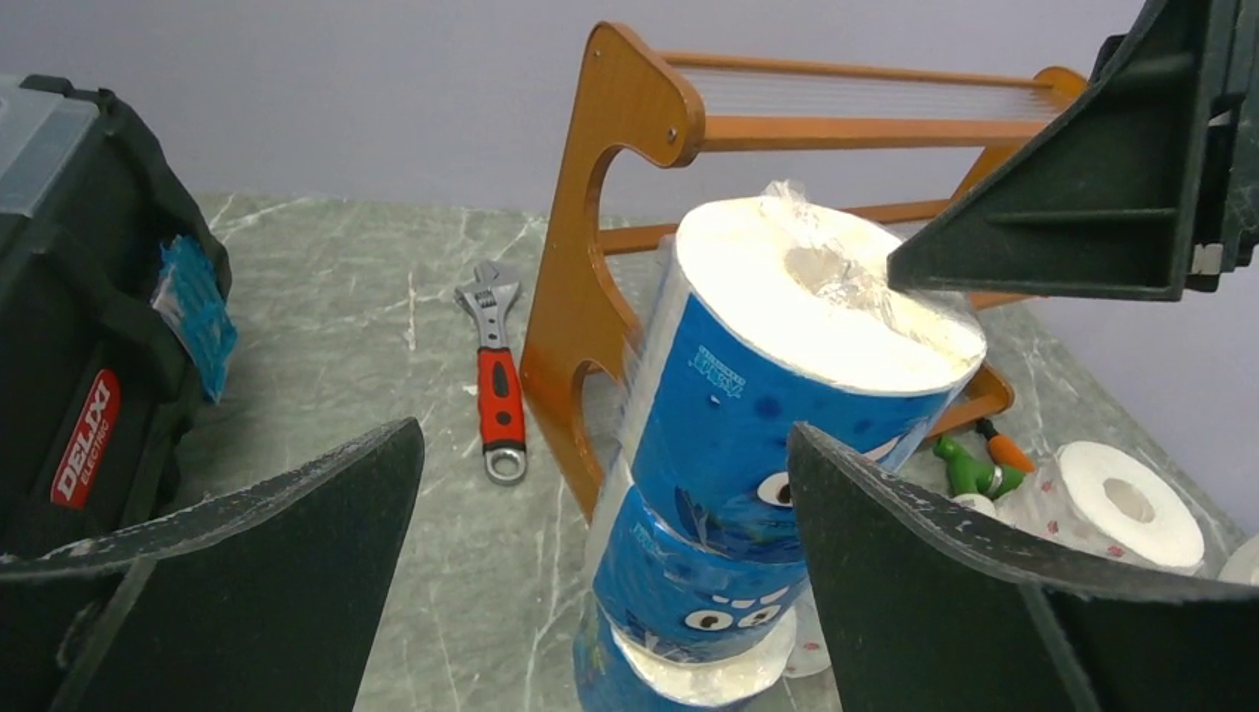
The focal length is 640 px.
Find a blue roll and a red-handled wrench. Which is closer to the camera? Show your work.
Blue roll: at (692, 601), depth ~ 27.7 cm
Red-handled wrench: at (487, 297), depth ~ 60.9 cm
Depths: 27.7 < 60.9
Closer to the camera: blue roll
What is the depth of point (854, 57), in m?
0.724
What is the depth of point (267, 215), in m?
0.628
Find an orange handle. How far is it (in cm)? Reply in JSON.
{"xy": [501, 407], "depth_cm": 52.0}
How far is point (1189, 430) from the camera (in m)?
0.735
